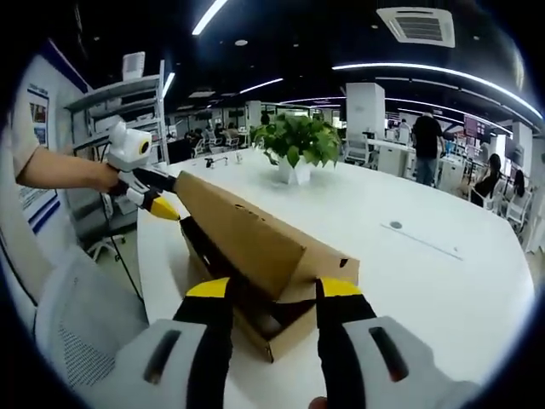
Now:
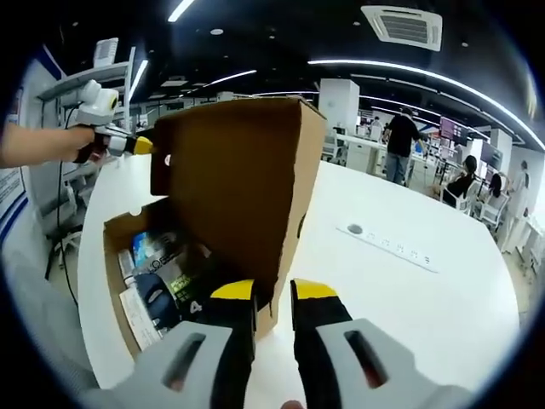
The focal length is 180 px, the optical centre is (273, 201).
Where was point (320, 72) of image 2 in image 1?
[345, 77]
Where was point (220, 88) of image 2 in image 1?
[248, 97]
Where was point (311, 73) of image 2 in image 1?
[336, 79]
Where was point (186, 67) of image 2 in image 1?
[213, 78]
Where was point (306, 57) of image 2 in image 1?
[330, 63]
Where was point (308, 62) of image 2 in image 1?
[333, 68]
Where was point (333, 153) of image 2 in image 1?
[365, 159]
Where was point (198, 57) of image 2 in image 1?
[224, 68]
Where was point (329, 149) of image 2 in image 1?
[360, 155]
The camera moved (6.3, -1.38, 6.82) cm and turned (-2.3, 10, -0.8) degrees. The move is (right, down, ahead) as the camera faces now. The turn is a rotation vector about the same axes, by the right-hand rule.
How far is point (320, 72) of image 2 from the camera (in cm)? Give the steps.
Same point in image 1: (345, 77)
Lens distortion: too large to triangulate
Depth ≈ 423.3 cm
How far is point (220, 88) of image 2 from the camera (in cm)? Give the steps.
Same point in image 1: (248, 97)
Lens distortion: too large to triangulate
Depth ≈ 553.3 cm
